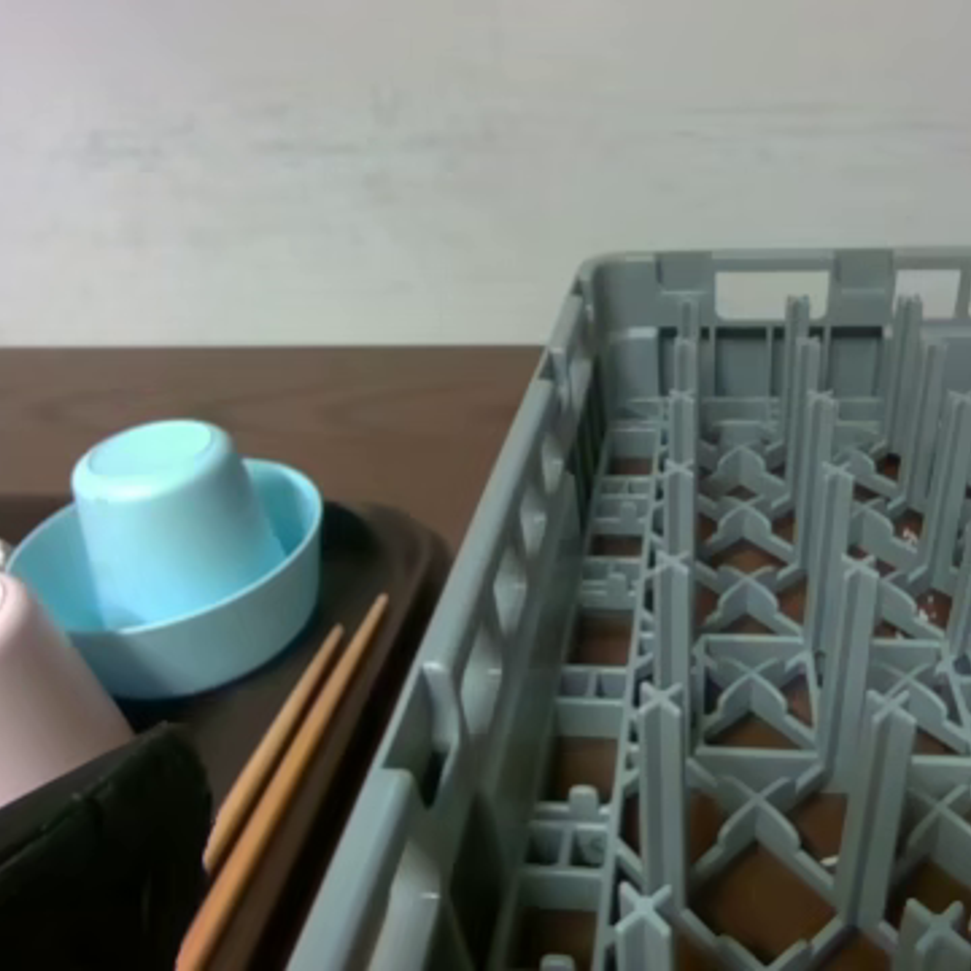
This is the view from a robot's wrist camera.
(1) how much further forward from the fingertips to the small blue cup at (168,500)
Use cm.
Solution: Approx. 20.2 centimetres.
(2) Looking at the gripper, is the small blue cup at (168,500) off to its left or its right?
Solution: Left.
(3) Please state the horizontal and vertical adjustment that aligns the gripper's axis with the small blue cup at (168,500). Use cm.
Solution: Left: 15.9 centimetres, down: 6.1 centimetres.
